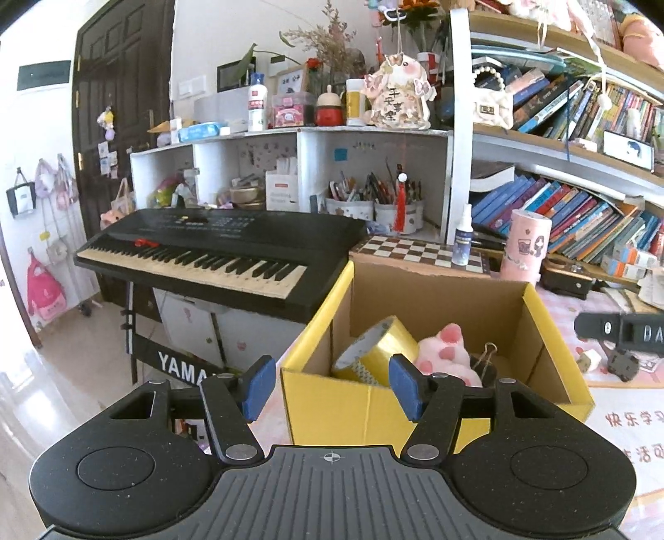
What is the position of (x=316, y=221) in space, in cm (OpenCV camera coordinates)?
(-4.4, -16.4, 76.9)

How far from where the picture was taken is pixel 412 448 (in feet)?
0.20

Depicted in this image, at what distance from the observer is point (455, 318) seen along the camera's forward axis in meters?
0.38

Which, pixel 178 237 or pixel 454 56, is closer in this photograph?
pixel 454 56

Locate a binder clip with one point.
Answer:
(484, 362)

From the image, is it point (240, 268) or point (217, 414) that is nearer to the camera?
point (217, 414)

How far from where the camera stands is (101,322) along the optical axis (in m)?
1.73

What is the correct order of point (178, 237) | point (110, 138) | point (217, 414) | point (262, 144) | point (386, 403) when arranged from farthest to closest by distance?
point (110, 138) → point (262, 144) → point (178, 237) → point (386, 403) → point (217, 414)

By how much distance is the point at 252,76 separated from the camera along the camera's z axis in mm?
750

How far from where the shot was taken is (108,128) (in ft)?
4.10

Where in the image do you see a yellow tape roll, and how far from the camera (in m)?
(374, 353), 0.287 m

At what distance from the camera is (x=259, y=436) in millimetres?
283

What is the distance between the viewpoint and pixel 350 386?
19.6 cm

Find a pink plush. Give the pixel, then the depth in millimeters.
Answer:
(446, 353), 293 millimeters

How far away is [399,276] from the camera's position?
1.247 ft

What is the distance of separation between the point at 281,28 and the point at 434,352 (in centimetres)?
114.7

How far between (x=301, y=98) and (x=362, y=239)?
427mm

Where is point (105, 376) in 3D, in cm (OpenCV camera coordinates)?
(-123.1, 48.2, 128.8)

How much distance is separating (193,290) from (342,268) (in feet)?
1.03

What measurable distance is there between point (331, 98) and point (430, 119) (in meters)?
0.25

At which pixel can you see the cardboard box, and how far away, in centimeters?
[352,410], 20.4 centimeters
